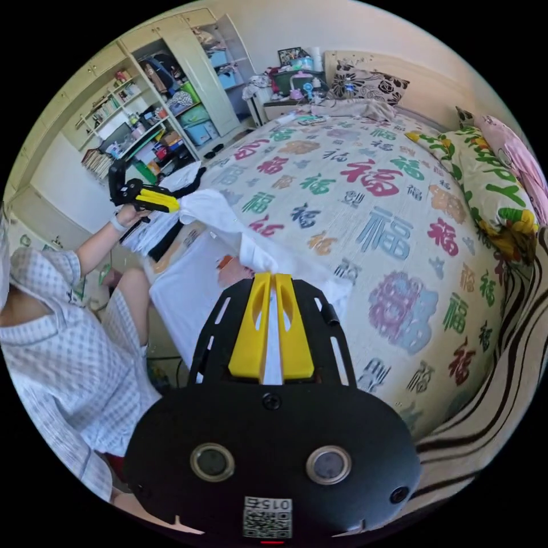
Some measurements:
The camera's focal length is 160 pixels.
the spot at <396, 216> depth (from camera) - 43 centimeters
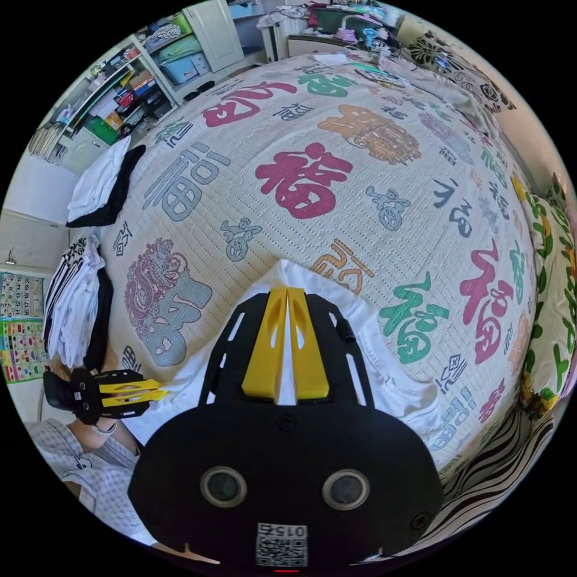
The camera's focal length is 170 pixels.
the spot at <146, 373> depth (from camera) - 25 centimeters
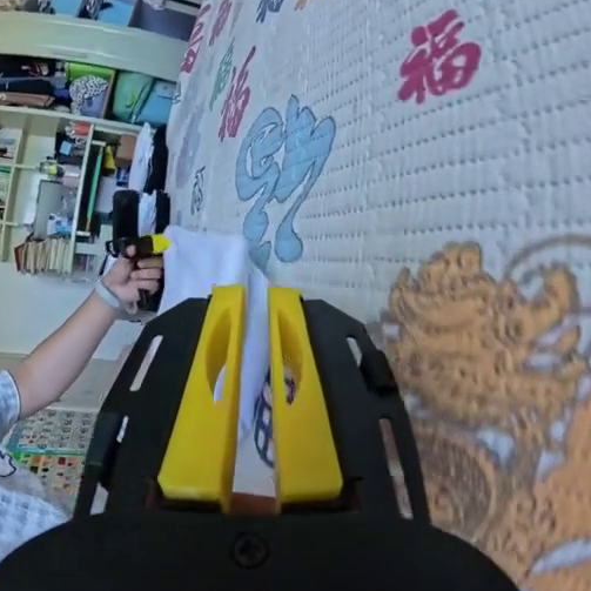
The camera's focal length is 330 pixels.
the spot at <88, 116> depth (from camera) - 236 centimeters
